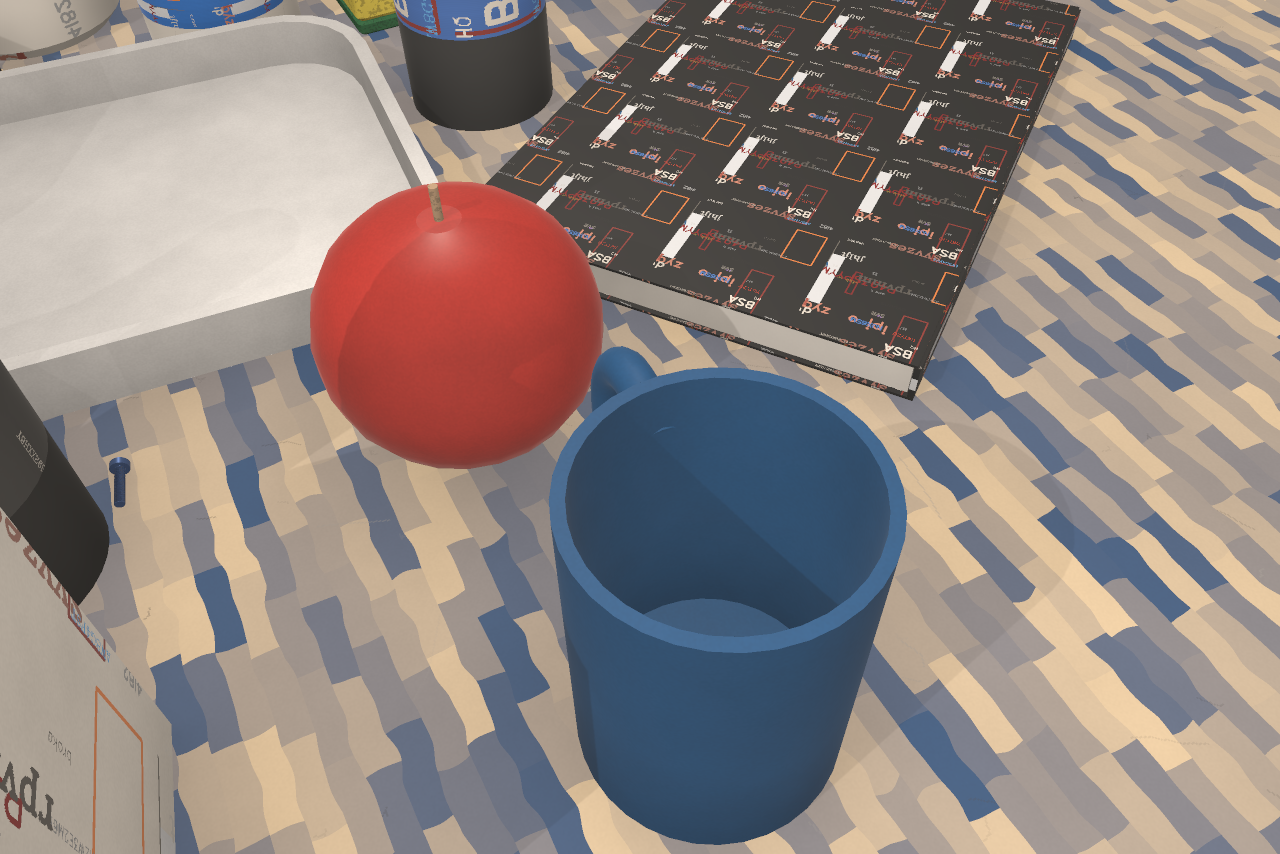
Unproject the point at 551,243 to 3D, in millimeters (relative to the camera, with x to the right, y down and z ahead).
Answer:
(-23, -49, 276)

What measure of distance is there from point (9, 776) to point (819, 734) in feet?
0.472

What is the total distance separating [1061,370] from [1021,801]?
0.148m

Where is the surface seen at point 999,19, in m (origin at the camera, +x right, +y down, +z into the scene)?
(0.157, -0.178, 0.456)

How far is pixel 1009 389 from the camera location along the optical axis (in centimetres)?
33.0

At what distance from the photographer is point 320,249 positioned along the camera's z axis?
37.6 centimetres

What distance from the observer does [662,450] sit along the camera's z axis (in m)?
0.227

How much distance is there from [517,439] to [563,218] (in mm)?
115

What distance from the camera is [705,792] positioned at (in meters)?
0.216

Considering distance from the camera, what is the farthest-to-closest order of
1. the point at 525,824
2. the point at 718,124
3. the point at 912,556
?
1. the point at 718,124
2. the point at 912,556
3. the point at 525,824

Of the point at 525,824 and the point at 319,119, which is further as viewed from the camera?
the point at 319,119

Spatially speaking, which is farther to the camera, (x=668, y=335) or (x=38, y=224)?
(x=38, y=224)

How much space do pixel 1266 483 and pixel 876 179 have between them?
0.533ft

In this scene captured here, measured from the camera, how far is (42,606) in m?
0.198

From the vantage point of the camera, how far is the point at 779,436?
222mm

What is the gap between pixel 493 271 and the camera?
262 millimetres

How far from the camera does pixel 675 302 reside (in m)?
0.348

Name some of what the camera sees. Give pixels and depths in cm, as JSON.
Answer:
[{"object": "mug", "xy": [718, 554], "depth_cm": 26.0}, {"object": "book", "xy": [799, 168], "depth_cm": 38.5}]
